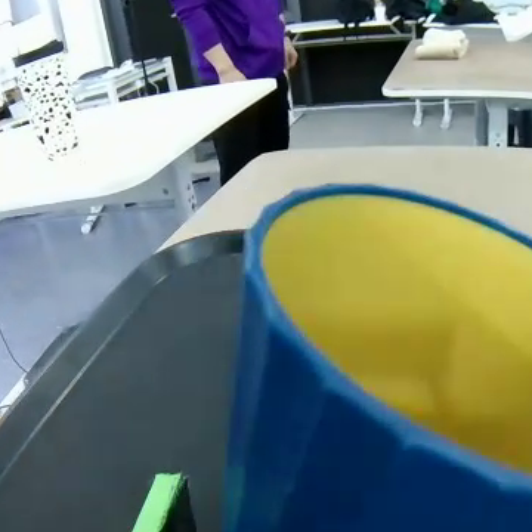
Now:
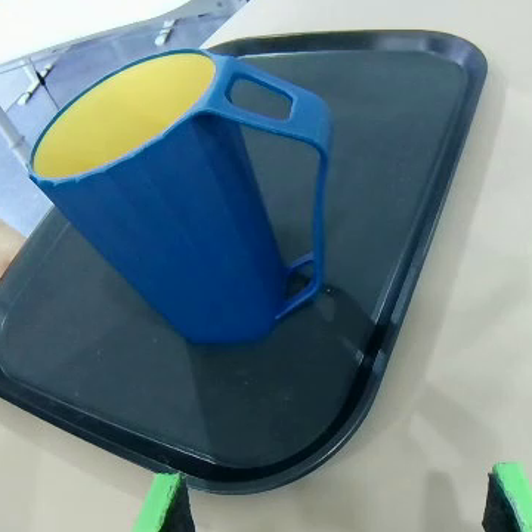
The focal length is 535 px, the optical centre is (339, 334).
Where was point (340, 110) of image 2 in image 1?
hidden
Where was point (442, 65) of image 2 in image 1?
hidden
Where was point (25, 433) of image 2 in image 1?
out of view
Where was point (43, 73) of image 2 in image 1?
out of view
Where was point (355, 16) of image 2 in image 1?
hidden
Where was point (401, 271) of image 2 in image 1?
out of view
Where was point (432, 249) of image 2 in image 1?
out of view
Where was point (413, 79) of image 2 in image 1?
hidden
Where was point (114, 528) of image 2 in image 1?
out of view
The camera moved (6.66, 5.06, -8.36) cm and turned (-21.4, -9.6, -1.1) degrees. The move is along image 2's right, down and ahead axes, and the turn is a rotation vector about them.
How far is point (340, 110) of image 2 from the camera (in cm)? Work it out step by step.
In image 1: hidden, so can't triangulate
Depth ≈ 33.3 cm
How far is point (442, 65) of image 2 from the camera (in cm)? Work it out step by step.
In image 1: hidden, so can't triangulate
Depth ≈ 34.0 cm
